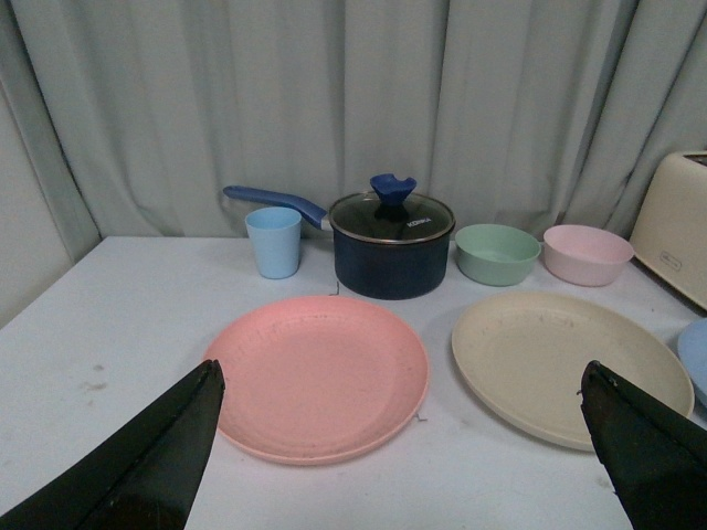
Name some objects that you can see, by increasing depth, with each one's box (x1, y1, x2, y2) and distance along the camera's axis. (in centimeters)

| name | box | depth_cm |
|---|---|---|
| pink plate | [204, 296, 429, 465] | 45.0 |
| beige plate | [452, 293, 694, 451] | 47.7 |
| blue bowl | [677, 318, 707, 407] | 48.4 |
| dark blue saucepan | [223, 173, 455, 299] | 54.0 |
| light blue cup | [245, 206, 302, 279] | 57.8 |
| cream toaster | [630, 151, 707, 309] | 59.7 |
| gray curtain | [12, 0, 707, 236] | 60.1 |
| pink bowl | [544, 225, 634, 286] | 67.2 |
| green bowl | [455, 224, 541, 286] | 67.9 |

